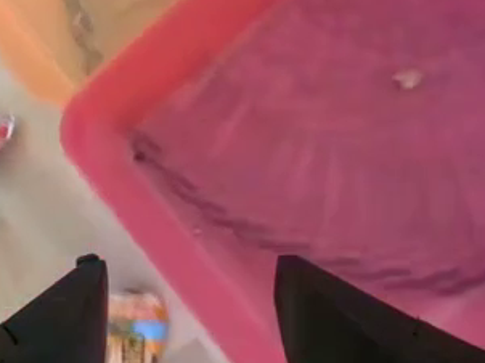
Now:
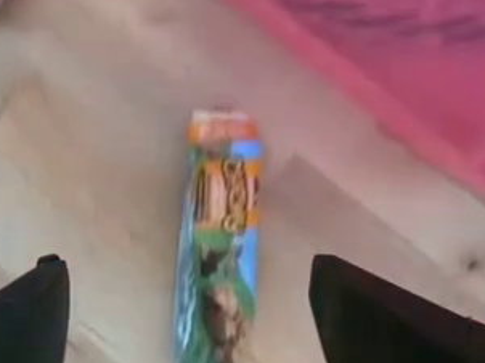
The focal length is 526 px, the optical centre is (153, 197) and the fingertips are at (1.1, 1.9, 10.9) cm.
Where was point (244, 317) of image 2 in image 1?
out of view
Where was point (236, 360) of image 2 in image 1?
out of view
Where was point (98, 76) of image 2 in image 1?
[49, 235]
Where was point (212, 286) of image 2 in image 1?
out of view
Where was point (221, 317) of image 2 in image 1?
out of view
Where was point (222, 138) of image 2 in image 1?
[127, 317]
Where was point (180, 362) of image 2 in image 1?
out of view
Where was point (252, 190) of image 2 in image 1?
[149, 362]
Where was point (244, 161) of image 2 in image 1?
[145, 337]
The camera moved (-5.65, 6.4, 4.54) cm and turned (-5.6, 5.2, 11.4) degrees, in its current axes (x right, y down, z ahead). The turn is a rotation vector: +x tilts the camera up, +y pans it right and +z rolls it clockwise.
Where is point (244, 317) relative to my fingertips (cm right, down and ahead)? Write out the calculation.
In image 1: out of view, so can't triangulate
Depth by eye ≈ 23.2 cm
Right of the camera = (x - centre x) × depth / focal length = (244 - 153) × 23.2 / 526 = 4.0 cm
Down from the camera = (y - centre y) × depth / focal length = (317 - 197) × 23.2 / 526 = 5.3 cm
From the fingertips = (right, down, depth) - fingertips = (4.0, 5.3, 23.2) - (1.1, 1.9, 10.9) = (2.9, 3.4, 12.3) cm
Would the fingertips close on that exact spot? no
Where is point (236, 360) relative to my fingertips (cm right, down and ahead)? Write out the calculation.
In image 1: out of view, so can't triangulate
Depth by eye ≈ 23.6 cm
Right of the camera = (x - centre x) × depth / focal length = (236 - 153) × 23.6 / 526 = 3.7 cm
Down from the camera = (y - centre y) × depth / focal length = (360 - 197) × 23.6 / 526 = 7.3 cm
From the fingertips = (right, down, depth) - fingertips = (3.7, 7.3, 23.6) - (1.1, 1.9, 10.9) = (2.6, 5.4, 12.7) cm
Would the fingertips close on that exact spot? no
